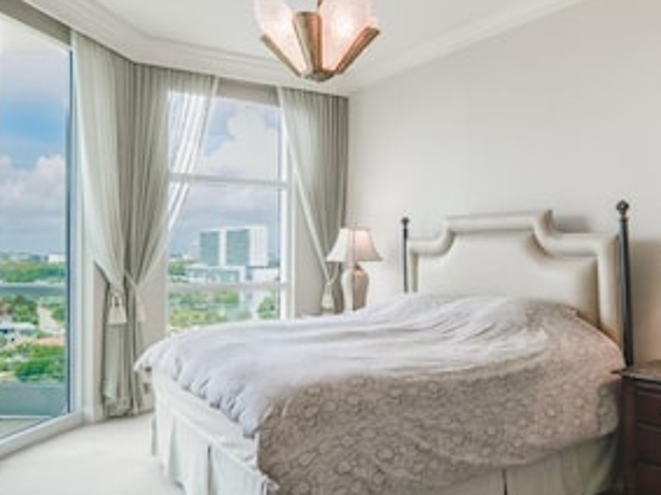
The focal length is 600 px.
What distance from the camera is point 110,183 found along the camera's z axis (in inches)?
180

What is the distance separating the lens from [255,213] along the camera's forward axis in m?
5.62

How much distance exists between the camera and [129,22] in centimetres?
449

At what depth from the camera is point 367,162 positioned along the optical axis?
18.3 ft

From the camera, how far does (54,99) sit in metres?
4.36

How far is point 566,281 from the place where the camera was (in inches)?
138

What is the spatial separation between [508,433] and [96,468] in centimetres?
248

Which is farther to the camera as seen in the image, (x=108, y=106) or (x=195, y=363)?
(x=108, y=106)

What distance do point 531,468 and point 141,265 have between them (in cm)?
326

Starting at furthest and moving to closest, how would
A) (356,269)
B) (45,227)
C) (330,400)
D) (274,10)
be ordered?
1. (356,269)
2. (45,227)
3. (274,10)
4. (330,400)

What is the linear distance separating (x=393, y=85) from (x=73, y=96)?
100 inches

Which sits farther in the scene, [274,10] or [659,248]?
[659,248]

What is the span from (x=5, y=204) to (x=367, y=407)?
2.96 meters

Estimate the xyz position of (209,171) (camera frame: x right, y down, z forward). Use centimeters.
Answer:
(-105, -65, 534)

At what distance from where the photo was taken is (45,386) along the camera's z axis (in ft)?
14.3

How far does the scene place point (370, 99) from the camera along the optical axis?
5553 millimetres

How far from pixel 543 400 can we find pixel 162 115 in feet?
12.0

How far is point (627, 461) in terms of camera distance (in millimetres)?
2837

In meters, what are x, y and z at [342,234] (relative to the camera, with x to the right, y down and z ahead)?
(0.11, -0.10, 5.14)

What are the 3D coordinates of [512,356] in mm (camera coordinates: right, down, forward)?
(864, 516, 2798)

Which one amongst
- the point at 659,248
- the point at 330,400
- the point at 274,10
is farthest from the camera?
the point at 659,248

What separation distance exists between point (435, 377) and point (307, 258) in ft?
11.0

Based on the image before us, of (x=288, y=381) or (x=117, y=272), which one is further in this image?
(x=117, y=272)
